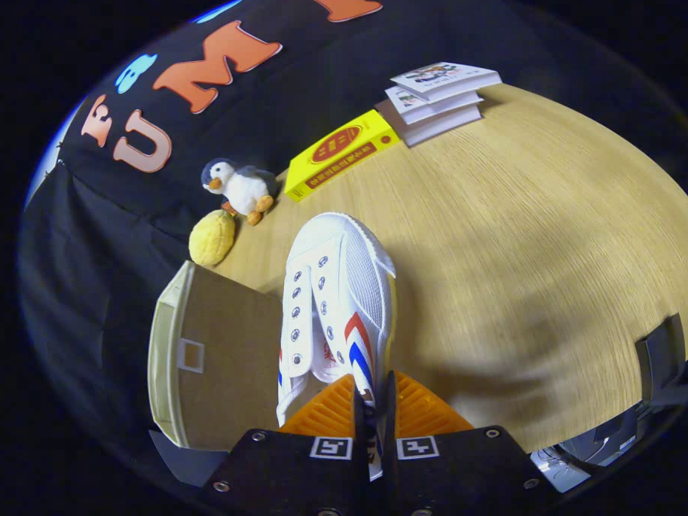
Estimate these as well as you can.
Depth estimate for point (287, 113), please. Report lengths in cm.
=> 62.9 cm
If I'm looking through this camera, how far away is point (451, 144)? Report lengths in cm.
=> 33.8 cm
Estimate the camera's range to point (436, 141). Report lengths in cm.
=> 36.2 cm
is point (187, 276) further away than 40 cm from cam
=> no
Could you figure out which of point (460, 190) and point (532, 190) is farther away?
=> point (460, 190)
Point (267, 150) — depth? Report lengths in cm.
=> 75.5 cm
